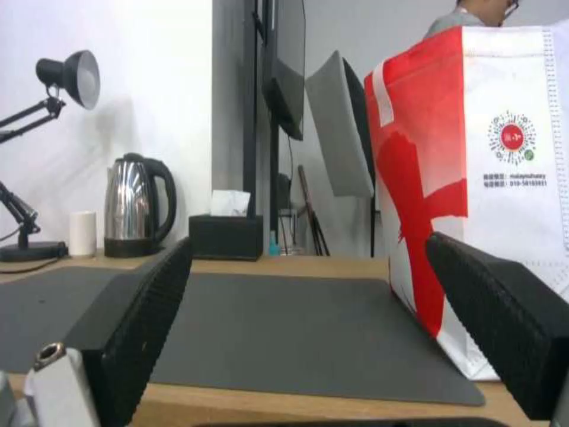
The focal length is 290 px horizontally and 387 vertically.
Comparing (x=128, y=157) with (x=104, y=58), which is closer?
(x=128, y=157)

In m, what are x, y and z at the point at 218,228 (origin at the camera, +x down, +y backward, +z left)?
(0.027, -0.822, 0.201)

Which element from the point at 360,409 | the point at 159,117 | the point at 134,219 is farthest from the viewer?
the point at 159,117

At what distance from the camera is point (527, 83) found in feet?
0.962

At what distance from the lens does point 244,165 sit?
1.054 meters

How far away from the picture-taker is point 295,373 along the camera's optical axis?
0.988 ft

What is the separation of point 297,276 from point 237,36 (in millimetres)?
795

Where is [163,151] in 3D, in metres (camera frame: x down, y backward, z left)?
(-0.161, -0.955, 0.418)

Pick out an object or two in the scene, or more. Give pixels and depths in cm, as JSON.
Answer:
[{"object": "bag", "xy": [473, 178], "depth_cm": 29.2}]

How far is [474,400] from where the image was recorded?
263mm

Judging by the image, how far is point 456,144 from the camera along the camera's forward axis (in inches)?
11.83

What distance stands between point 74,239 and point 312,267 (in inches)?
26.11

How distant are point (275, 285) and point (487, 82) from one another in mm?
437

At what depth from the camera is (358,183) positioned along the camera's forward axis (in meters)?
1.976

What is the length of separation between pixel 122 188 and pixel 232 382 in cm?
71.3

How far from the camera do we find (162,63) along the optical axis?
3.071ft

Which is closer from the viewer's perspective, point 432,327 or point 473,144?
point 473,144

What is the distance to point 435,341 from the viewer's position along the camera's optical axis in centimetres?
36.9
